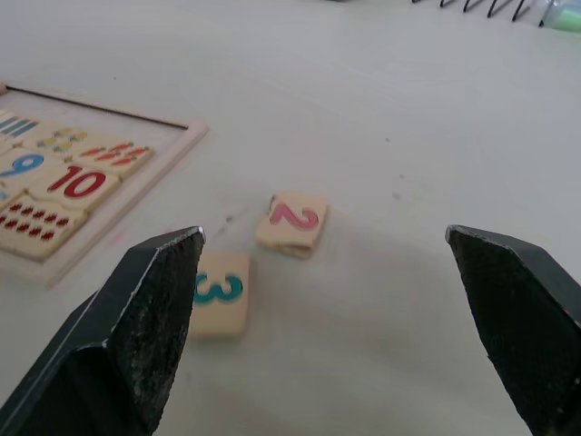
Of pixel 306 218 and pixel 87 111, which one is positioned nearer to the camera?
pixel 306 218

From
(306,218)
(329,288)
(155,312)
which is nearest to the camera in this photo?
(155,312)

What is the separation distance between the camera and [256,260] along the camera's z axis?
0.148 metres

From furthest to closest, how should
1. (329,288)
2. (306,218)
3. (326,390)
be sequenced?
(306,218), (329,288), (326,390)

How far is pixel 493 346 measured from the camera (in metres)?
0.080

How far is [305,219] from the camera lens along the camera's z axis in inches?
6.40

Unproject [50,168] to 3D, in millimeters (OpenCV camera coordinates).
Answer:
(-125, -26, 183)

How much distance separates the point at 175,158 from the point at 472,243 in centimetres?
15.9

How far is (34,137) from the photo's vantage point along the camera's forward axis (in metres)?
0.203

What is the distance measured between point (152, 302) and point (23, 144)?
18.8 cm

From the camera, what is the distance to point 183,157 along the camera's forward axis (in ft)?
0.650

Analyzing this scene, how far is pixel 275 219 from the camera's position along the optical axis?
162mm

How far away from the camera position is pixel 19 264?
0.143 metres

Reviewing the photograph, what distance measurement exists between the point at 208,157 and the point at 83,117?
9.5 cm

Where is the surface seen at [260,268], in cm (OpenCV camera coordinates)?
(-1.2, 2.1, 14.5)

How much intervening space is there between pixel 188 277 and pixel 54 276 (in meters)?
0.085

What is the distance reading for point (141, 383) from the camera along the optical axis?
0.063m

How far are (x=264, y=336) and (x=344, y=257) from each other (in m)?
0.048

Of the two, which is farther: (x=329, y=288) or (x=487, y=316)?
(x=329, y=288)

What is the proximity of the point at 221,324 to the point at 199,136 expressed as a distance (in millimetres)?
127

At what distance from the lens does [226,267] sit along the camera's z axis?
14.1 centimetres

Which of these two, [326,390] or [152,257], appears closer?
[152,257]

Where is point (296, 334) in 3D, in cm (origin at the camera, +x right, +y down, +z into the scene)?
(0.2, 4.1, 12.4)
